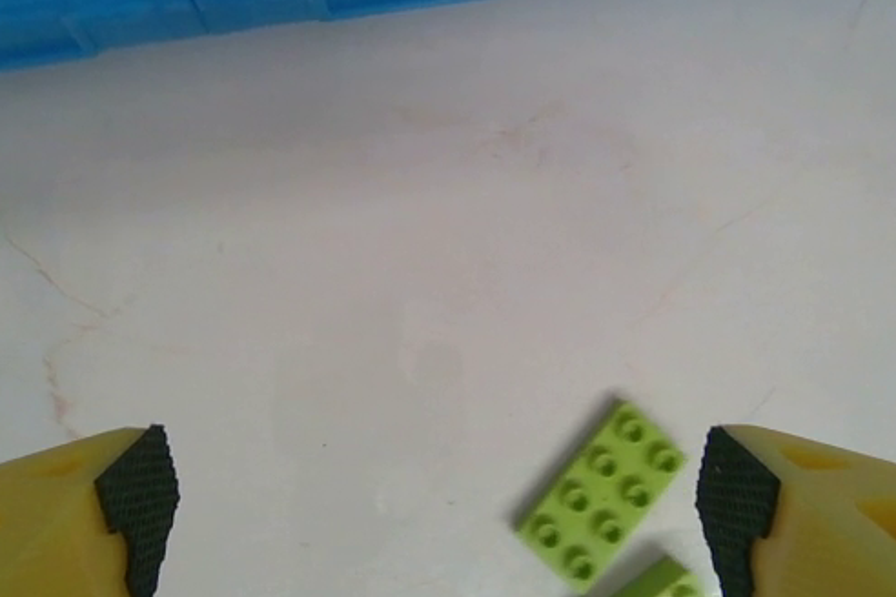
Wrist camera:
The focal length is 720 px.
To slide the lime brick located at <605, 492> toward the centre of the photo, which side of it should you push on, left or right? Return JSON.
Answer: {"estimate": "right"}
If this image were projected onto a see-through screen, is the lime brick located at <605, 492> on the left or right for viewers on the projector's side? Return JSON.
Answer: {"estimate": "right"}
